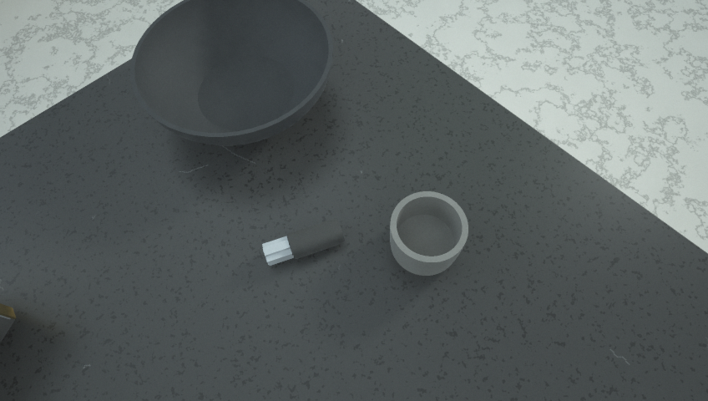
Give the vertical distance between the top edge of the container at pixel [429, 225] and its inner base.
approximately 2.2 cm

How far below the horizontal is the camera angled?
approximately 63°

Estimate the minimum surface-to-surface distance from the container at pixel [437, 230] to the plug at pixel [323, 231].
approximately 2.6 cm

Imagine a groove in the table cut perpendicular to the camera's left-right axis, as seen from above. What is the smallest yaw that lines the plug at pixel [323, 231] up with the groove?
approximately 74°

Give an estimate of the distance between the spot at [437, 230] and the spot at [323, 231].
approximately 6.7 cm

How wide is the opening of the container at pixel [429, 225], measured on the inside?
approximately 3.5 cm

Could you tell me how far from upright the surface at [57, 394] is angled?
approximately 90°

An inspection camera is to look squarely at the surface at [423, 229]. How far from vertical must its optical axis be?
approximately 0°

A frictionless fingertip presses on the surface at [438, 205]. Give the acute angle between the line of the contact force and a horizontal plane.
approximately 1°

